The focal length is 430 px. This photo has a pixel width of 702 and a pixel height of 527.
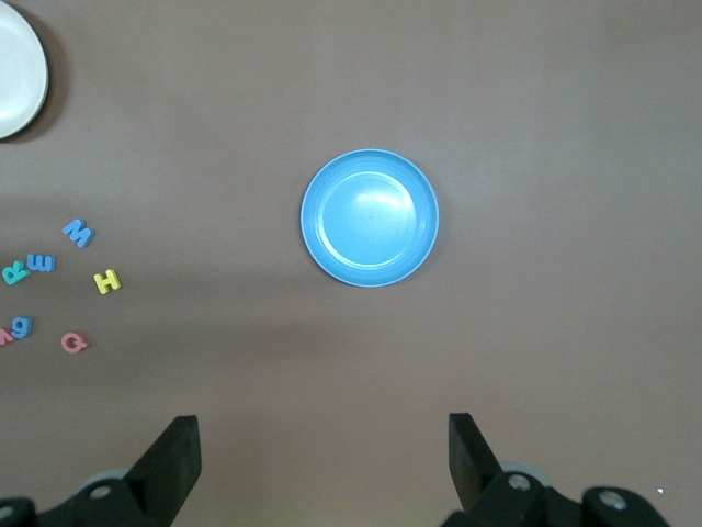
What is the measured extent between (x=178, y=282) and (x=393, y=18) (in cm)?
50.3

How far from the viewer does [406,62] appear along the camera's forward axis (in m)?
0.61

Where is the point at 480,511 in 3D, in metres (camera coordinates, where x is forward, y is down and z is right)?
(0.093, 0.054, 0.028)

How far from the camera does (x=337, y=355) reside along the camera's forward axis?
65.7cm

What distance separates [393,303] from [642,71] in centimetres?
49.0

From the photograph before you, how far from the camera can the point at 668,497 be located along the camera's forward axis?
670 millimetres

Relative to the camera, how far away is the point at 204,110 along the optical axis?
62.2cm

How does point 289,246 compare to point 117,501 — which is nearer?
point 117,501

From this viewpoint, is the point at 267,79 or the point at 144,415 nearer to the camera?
the point at 267,79

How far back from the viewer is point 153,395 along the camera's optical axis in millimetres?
670

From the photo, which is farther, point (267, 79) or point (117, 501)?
point (267, 79)

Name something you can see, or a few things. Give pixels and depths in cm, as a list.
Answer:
- blue plate (371, 219): 62.9 cm

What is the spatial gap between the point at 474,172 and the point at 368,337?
0.962 feet

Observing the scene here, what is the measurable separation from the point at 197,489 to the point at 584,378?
640 millimetres

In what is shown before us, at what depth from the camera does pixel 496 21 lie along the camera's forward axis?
0.60 m

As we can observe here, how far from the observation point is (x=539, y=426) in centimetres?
66.3

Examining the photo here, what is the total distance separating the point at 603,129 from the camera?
613mm

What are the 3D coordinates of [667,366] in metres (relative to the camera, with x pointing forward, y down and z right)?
(0.648, 0.156, 0.484)
